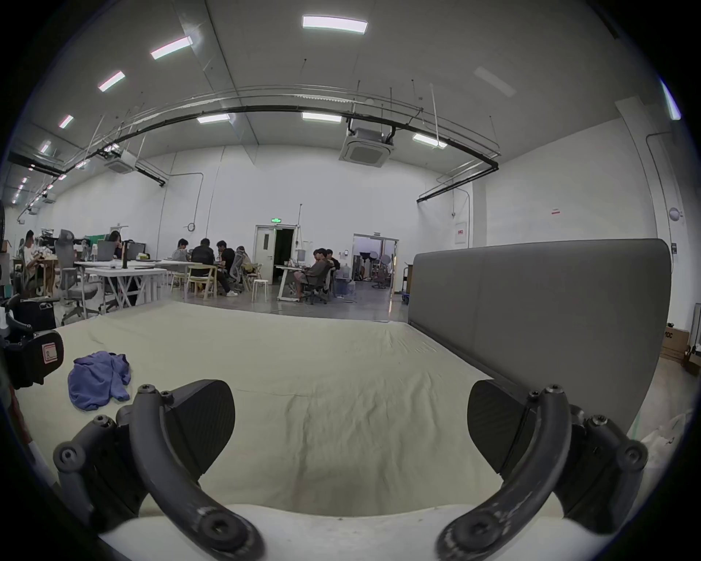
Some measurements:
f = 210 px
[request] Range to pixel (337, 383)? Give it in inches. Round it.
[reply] 24 in
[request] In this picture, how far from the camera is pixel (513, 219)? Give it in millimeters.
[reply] 5389 mm
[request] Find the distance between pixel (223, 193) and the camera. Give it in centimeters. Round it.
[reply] 621 cm
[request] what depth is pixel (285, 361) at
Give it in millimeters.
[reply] 705 mm
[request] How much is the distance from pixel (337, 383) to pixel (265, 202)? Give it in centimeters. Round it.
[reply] 733 cm
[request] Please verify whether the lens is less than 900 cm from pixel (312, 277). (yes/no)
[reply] yes
